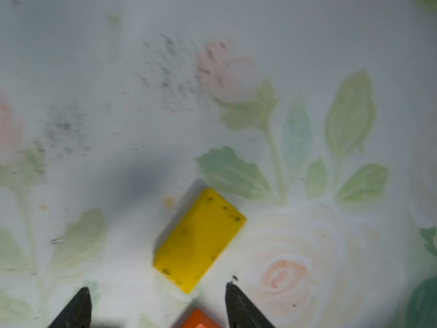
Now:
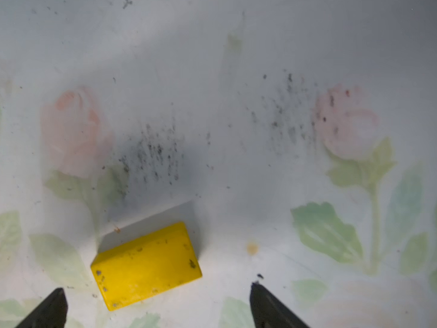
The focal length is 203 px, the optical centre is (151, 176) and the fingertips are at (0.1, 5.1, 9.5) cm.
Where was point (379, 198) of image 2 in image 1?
[272, 134]
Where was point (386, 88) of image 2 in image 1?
[255, 33]
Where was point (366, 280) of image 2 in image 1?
[278, 212]
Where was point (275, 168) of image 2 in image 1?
[172, 123]
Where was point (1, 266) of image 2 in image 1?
out of view
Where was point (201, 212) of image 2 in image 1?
[115, 177]
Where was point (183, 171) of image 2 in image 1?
[92, 142]
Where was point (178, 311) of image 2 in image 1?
[114, 273]
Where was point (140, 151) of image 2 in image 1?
[50, 131]
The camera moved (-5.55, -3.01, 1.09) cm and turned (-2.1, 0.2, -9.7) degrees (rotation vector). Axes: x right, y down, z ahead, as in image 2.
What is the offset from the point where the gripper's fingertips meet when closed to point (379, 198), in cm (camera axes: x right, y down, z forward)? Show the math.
Match in image 1: (272, 134)
Lens distortion: small
Corrected for the turn = (272, 134) rotated by (2.1, -0.2, 9.7) degrees = (278, 147)
Shift in x = 278 - 379 = -101 px
Pixels from centre = 278 - 151 = 127 px
Depth = (focal length · move right - pixels from centre · move ahead) / shift = (203 · (-5.55) - 127 · 1.09) / (-101) = (-1126.65 - 138.43) / (-101) = -1265.08 / (-101) = 12.5 cm
Right of the camera = (x - centre x) · depth / focal length = (379 - 151) · 12.5 / 203 = 14.0 cm
Down from the camera = (y - centre y) · depth / focal length = (198 - 176) · 12.5 / 203 = 1.4 cm
From the fingertips = (right, down, depth) - fingertips = (14.0, 1.4, 12.5) - (0.1, 5.1, 9.5) = (13.9, -3.7, 3.0) cm
Would the fingertips close on that exact spot? no
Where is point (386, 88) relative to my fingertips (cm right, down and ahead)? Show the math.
Match in image 1: (255, 33)
Lens distortion: small
Corrected for the turn = (255, 33) rotated by (2.1, -0.2, 9.7) degrees = (280, 42)
Shift in x = 280 - 386 = -106 px
Pixels from centre = 280 - 151 = 129 px
Depth = (focal length · move right - pixels from centre · move ahead) / shift = (203 · (-5.55) - 129 · 1.09) / (-106) = (-1126.65 - 140.61) / (-106) = -1267.26 / (-106) = 12.0 cm
Right of the camera ≈ 14.0 cm
Down from the camera ≈ -4.9 cm
From the fingertips = (right, down, depth) - fingertips = (14.0, -4.9, 12.0) - (0.1, 5.1, 9.5) = (13.9, -10.0, 2.5) cm
Would the fingertips close on that exact spot? no
